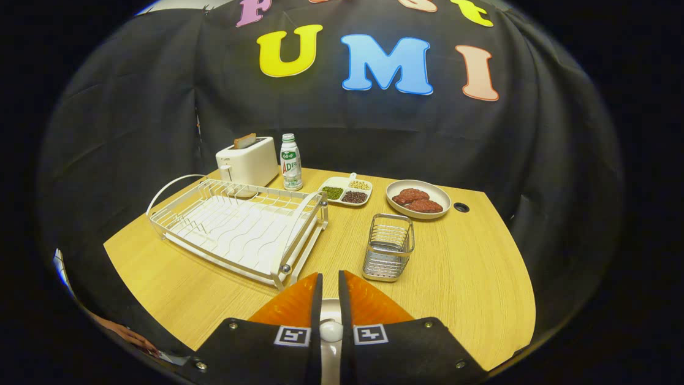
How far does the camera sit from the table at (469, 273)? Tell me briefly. Looks like 12.3 inches.
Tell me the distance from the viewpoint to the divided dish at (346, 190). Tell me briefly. The depth is 23.7 inches.
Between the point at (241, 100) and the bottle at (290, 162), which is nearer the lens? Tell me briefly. The bottle at (290, 162) is the nearer one.
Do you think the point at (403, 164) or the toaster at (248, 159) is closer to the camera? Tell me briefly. The toaster at (248, 159) is closest.
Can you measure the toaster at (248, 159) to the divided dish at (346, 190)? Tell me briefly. About 12.0 inches apart.
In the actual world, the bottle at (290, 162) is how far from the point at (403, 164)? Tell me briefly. I'd say 17.2 inches.
